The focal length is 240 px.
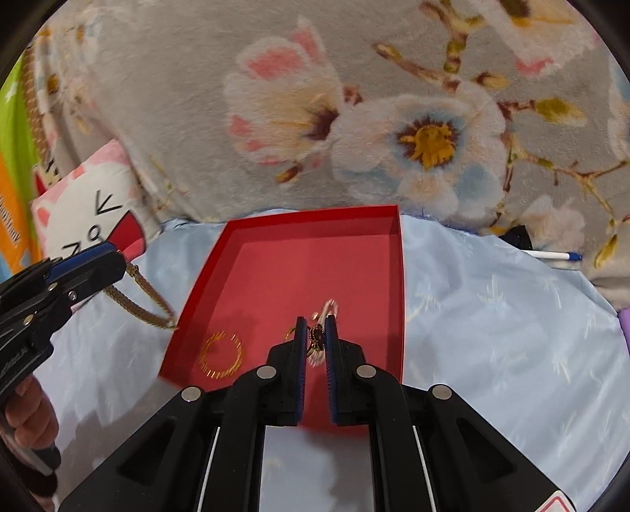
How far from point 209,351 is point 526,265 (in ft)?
1.35

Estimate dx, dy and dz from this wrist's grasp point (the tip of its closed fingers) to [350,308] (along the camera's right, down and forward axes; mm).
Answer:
(35, 11, 130)

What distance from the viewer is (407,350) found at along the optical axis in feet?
0.73

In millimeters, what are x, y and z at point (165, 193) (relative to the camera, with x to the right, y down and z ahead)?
(-346, -163, 464)

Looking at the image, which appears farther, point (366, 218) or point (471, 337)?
point (366, 218)

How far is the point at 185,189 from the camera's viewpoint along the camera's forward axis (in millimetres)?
425

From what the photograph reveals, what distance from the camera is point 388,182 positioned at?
292 millimetres

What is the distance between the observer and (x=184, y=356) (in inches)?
9.70

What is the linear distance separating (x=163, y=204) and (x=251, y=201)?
0.28 meters

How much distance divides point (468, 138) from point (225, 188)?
0.39 m

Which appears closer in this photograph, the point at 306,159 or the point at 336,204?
the point at 306,159

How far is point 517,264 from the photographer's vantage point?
231 millimetres

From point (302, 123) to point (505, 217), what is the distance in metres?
0.30

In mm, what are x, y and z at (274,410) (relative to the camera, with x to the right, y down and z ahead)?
(-13, 45, 65)

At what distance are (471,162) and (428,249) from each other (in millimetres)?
122

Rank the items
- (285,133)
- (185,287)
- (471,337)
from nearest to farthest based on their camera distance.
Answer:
(471,337) → (285,133) → (185,287)

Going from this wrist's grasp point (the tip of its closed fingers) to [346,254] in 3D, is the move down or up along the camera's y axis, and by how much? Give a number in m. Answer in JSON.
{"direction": "up", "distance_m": 0.050}

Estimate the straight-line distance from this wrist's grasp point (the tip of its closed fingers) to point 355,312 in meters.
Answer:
0.13

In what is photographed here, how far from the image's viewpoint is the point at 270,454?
17.6 centimetres

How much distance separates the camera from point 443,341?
0.705 feet

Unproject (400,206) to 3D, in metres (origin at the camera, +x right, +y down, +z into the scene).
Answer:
(0.115, -0.081, 0.317)

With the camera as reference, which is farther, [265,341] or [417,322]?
[265,341]

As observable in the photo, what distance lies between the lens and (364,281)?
0.28m

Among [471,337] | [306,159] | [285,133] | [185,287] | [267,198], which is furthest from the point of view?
[267,198]

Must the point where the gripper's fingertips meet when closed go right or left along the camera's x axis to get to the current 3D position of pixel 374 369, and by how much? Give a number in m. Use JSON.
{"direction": "right", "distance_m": 0.019}

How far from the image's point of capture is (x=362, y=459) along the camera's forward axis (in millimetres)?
161

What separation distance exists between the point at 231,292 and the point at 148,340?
0.535 feet
